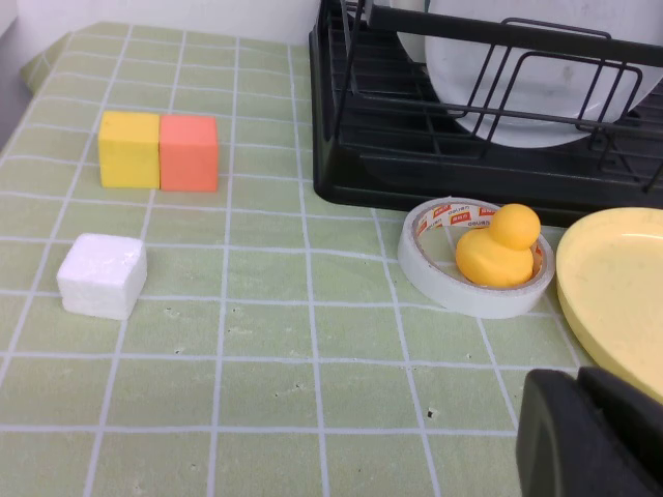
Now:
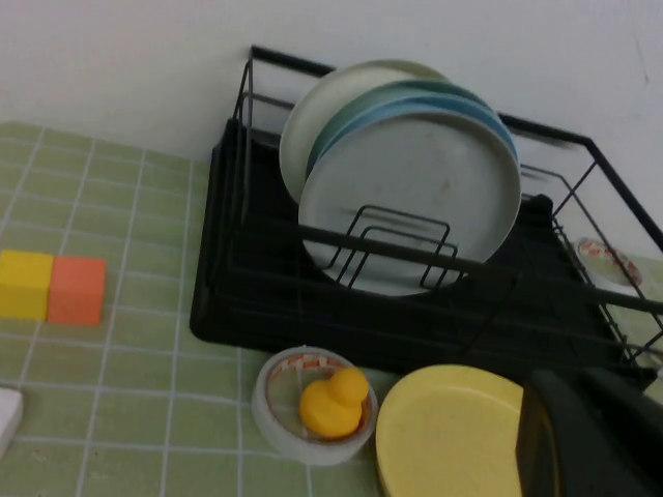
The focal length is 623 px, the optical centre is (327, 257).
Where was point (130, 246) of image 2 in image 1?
[237, 121]
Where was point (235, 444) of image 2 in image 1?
[389, 298]
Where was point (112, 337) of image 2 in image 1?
[232, 201]
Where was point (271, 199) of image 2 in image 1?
[383, 65]
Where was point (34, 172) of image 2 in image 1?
[128, 62]
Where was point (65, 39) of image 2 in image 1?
out of view
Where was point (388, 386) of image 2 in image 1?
[557, 237]
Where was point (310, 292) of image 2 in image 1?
[447, 143]
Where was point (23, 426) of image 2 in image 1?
[150, 285]
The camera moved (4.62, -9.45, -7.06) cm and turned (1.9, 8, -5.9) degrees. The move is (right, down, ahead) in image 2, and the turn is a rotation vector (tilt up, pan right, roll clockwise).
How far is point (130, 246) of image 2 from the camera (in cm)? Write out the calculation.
Same point in image 1: (237, 121)
Lens distortion: small
With the camera's turn undone = (237, 121) rotated by (-1.9, -8, 5.9) degrees = (161, 126)
Disparity in y = 126 - 246 = -120 px
Pixels from centre = 126 - 257 = -131 px
Depth = (focal length * move down - pixels from centre * move ahead) / disparity = (623 * (-9.45) - (-131) * (-7.06)) / (-120) = (-5887.35 - 924.86) / (-120) = -6812.21 / (-120) = 56.8 cm
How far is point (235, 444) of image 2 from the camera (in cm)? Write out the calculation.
Same point in image 1: (389, 298)
Lens distortion: small
With the camera's turn undone = (389, 298) rotated by (-1.9, -8, 5.9) degrees = (296, 320)
Disparity in y = 320 - 444 = -124 px
Pixels from centre = 320 - 257 = 63 px
Depth = (focal length * move down - pixels from centre * move ahead) / disparity = (623 * (-9.45) - 63 * (-7.06)) / (-124) = (-5887.35 - (-444.78)) / (-124) = -5442.57 / (-124) = 43.9 cm
